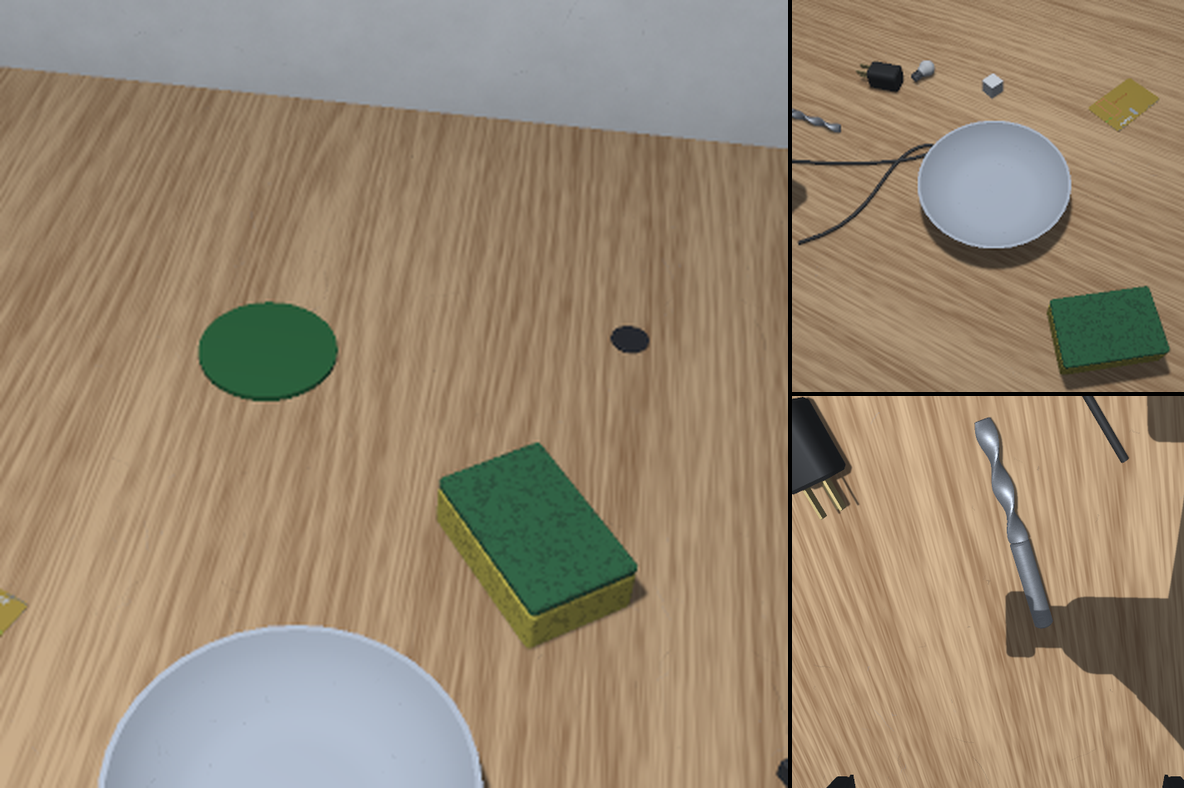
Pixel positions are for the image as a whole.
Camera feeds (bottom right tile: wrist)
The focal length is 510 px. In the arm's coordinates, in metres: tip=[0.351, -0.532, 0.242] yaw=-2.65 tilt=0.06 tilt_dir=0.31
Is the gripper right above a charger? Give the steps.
Charger: at (798, 449)
Spot straight below the gripper: (1028, 550)
Gap right in the image ≈ -0.116 m
Gap up in the image ≈ 0.057 m
Image right, in the arm's axes = (cos(yaw), sin(yaw)) = (cos(-2.65), sin(-2.65)) = (-0.882, -0.472)
Image up, in the arm's axes = (-sin(yaw), cos(yaw)) = (0.472, -0.882)
Move = gap right · image right + gap up · image up = -0.116 · (-0.882, -0.472) + 0.057 · (0.472, -0.882) = (0.129, 0.004) m
New position = tip + move = (0.351, -0.532) + (0.129, 0.004) = (0.480, -0.528) m
Length of the move = √(0.129² + 0.004²) = 0.129 m
Lined up (within 0.02 m)? 0.129 ≥ 0.02, so no
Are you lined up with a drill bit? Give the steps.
Drill bit: at (1014, 526)
Spot straight below the gripper: (1028, 550)
Gap right in the image ≈ -0.007 m
Gap up in the image ≈ 0.014 m
Image right, in the arm's axes = (cos(yaw), sin(yaw)) = (cos(-2.65), sin(-2.65)) = (-0.882, -0.472)
Image up, in the arm's axes = (-sin(yaw), cos(yaw)) = (0.472, -0.882)
Move = gap right · image right + gap up · image up = -0.007 · (-0.882, -0.472) + 0.014 · (0.472, -0.882) = (0.013, -0.009) m
New position = tip + move = (0.351, -0.532) + (0.013, -0.009) = (0.364, -0.541) m
Length of the move = √(0.013² + (-0.009)²) = 0.016 m
Lined up (within 0.02 m)? 0.016 < 0.02, so yes
